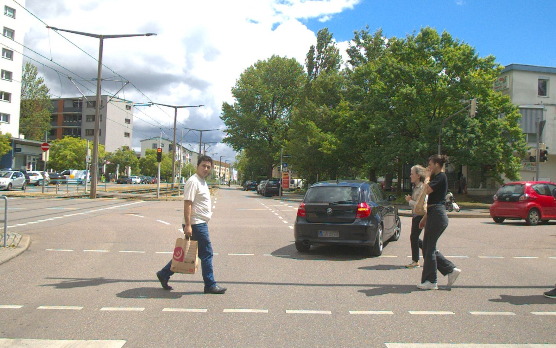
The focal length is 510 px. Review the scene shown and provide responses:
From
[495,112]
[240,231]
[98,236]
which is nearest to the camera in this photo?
[98,236]

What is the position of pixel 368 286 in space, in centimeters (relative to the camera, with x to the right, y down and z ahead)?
(128, 150, 721)

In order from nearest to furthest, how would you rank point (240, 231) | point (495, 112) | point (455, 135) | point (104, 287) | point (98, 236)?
1. point (104, 287)
2. point (98, 236)
3. point (240, 231)
4. point (455, 135)
5. point (495, 112)

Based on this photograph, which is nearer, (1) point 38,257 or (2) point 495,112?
(1) point 38,257

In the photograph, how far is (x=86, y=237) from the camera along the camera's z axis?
467 inches

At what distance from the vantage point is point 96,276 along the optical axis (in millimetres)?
7582

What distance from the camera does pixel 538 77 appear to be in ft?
136

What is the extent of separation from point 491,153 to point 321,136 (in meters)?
14.4

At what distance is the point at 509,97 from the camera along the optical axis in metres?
37.2

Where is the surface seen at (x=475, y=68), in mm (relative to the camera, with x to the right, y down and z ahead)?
(14087, -7185, 36437)

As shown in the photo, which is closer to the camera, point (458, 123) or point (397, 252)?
point (397, 252)

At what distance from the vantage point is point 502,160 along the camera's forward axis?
3462 centimetres

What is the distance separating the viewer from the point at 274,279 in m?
7.58

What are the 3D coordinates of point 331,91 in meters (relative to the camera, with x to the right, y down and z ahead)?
(5.16, -7.51, 48.88)

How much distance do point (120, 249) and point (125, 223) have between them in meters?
5.71

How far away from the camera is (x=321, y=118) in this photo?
153ft

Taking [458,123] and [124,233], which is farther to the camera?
[458,123]

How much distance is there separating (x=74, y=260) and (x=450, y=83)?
108 feet

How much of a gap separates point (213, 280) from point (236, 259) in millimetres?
2681

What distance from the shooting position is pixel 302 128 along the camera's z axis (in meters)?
52.5

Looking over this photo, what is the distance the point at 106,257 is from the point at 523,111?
39039 mm

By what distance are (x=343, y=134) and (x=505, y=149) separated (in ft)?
45.9

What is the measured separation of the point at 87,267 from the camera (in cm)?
817
